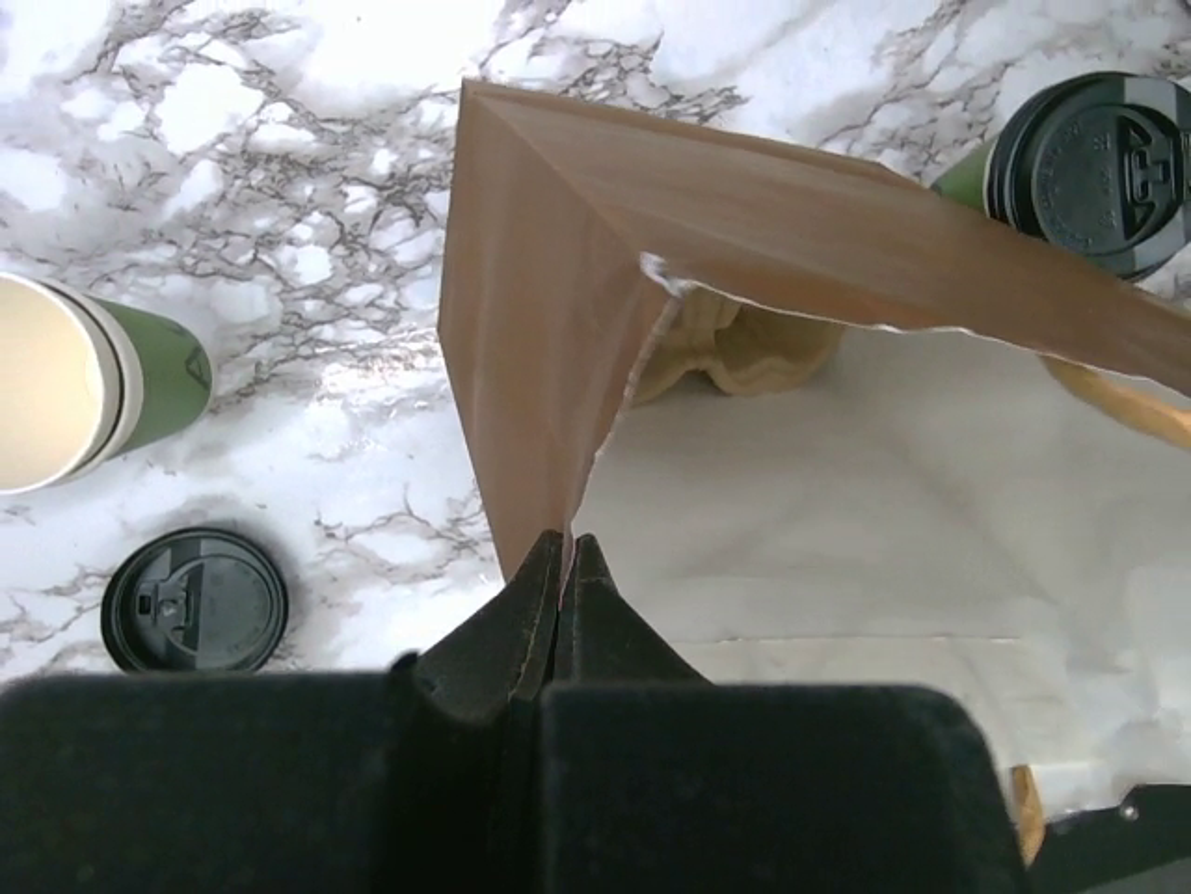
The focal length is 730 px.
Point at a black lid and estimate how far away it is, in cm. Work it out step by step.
Location: (196, 600)
Opposite edges: (103, 600), (287, 600)
Size in the image = 287 - 103 = 184 px
Real size ≈ 9.5 cm
Distance = focal length · real size / size in the image = 730 · 9.5 / 184 = 37.7 cm
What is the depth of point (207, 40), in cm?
38.4
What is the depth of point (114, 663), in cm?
38.7
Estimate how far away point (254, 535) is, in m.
0.421
